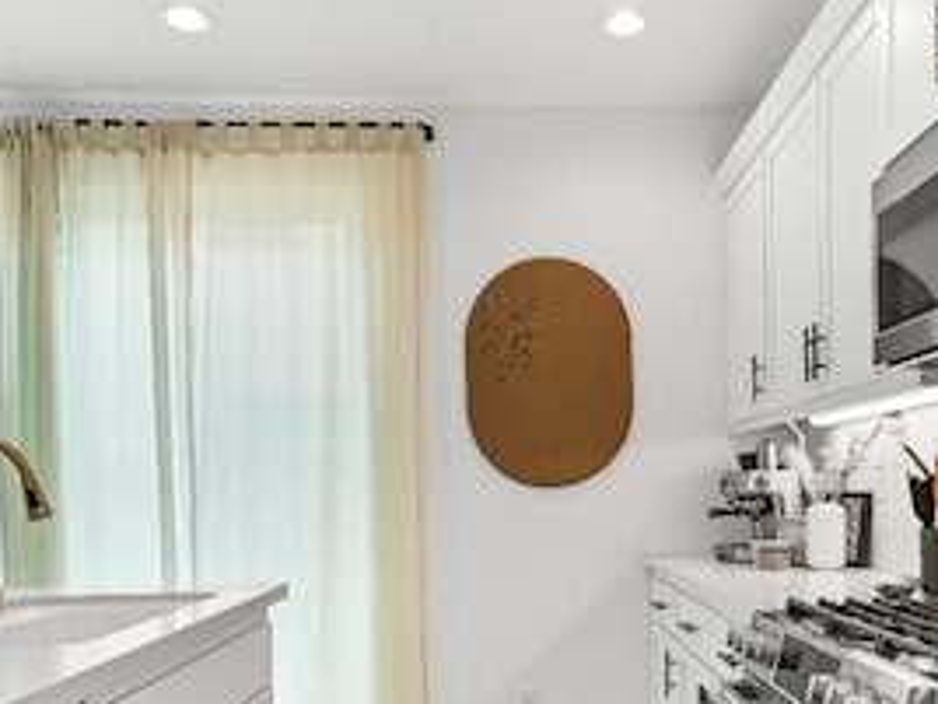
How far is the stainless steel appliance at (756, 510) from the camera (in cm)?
325.2
